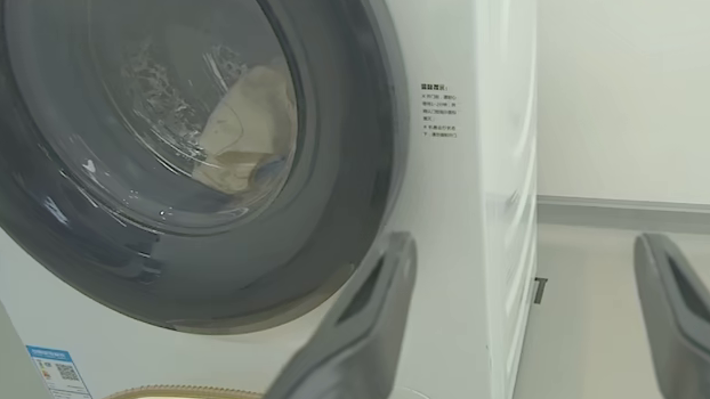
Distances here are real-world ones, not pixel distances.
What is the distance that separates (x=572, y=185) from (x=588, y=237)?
142 millimetres

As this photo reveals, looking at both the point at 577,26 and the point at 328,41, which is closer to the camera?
the point at 328,41

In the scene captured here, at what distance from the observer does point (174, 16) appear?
1.870ft

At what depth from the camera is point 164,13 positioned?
0.572 metres

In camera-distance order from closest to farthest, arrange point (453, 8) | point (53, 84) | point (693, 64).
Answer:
point (453, 8) < point (53, 84) < point (693, 64)

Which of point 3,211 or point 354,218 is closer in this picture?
point 354,218

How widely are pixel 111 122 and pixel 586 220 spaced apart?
0.903 meters

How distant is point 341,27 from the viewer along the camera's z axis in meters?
0.420

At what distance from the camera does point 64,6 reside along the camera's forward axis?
1.965 feet

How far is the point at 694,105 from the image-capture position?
0.879 m

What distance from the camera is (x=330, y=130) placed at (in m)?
0.462

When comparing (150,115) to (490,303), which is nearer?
(490,303)

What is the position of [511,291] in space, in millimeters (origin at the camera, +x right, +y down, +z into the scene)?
(182, 108, 633)

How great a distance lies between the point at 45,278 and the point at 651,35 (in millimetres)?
913

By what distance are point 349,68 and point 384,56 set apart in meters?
0.027

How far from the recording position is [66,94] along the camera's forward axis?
62.7cm

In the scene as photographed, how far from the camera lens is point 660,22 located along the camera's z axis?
85.8 cm

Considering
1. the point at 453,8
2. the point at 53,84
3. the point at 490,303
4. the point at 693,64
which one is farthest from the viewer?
the point at 693,64

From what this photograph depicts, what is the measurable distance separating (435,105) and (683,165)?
2.349 ft

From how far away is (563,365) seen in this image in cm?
73.8

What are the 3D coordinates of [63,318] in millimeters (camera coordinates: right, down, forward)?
(-313, 133, 696)

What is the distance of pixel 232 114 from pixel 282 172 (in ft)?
0.384

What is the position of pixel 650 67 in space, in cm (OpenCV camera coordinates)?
(50.1, -23.5, 88.8)
